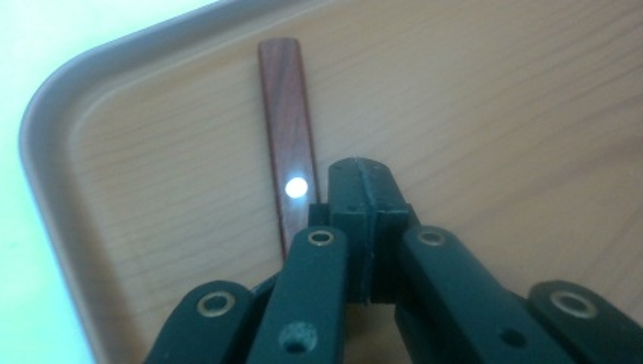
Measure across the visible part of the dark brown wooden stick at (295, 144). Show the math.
Physical span: about 1.4 cm
Opposite edges: (270, 148), (311, 143)
Span in pixels = sqrt((311 - 270)^2 + (148 - 143)^2) = 41 px
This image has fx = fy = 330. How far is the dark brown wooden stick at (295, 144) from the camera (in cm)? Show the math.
Depth = focal length * physical span / span in pixels = 330 * 1.4 / 41 = 11.3 cm
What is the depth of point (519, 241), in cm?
11.6
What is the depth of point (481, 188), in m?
0.122
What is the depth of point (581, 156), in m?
0.130
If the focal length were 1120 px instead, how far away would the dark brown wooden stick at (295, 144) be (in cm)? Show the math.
Depth = focal length * physical span / span in pixels = 1120 * 1.4 / 41 = 38.2 cm
